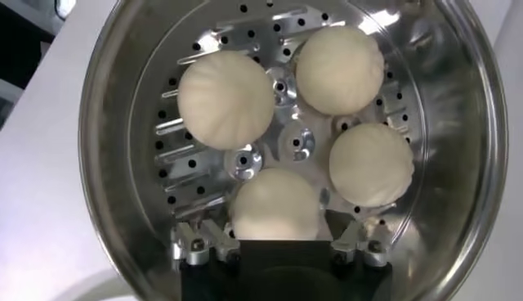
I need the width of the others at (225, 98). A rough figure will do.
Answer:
roughly 7 cm
